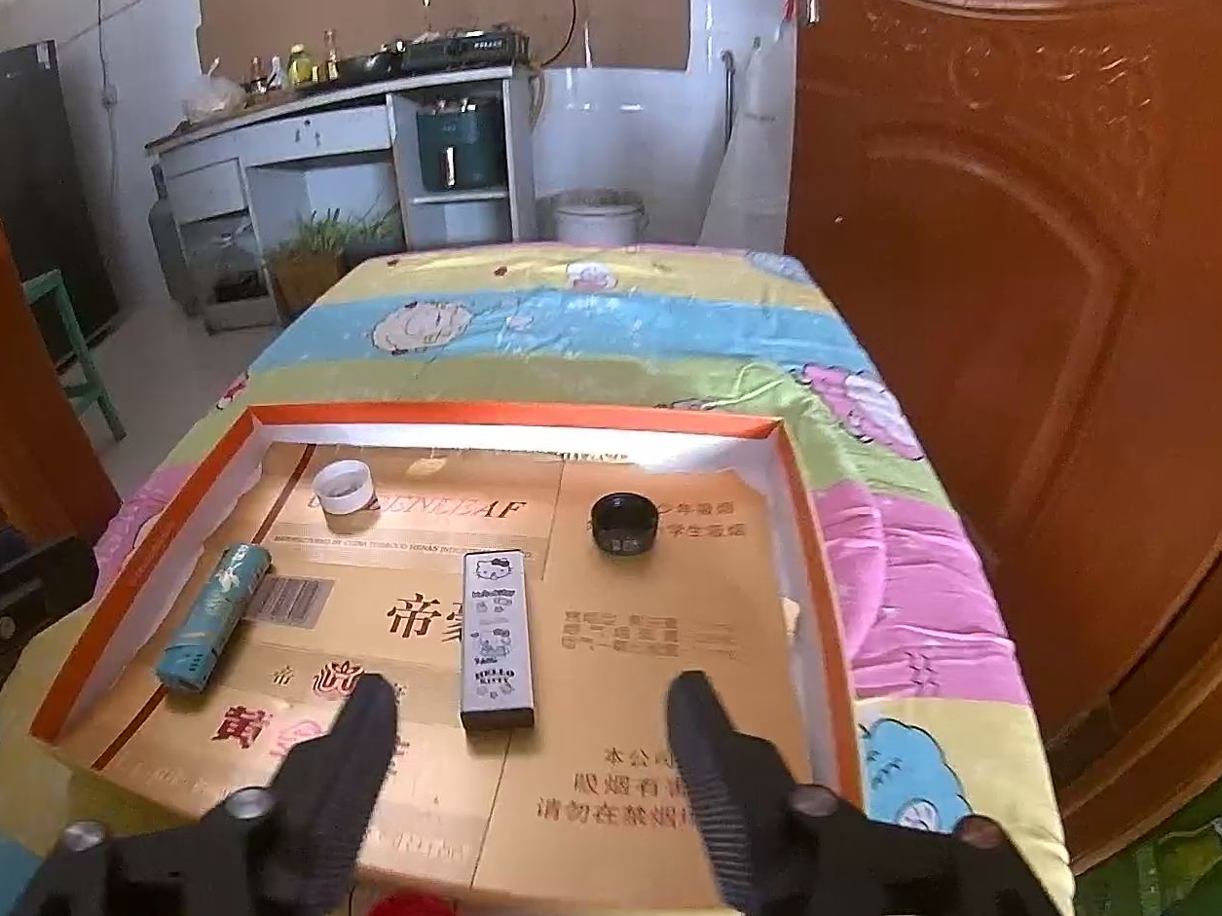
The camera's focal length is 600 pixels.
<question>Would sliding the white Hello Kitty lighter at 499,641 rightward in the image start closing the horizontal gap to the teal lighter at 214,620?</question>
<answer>no</answer>
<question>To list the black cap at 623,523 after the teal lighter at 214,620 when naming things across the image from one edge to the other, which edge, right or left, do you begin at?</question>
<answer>left</answer>
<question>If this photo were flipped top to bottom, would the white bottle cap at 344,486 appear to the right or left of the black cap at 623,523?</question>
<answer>left</answer>
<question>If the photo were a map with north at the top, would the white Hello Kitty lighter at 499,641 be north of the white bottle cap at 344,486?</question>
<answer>no</answer>
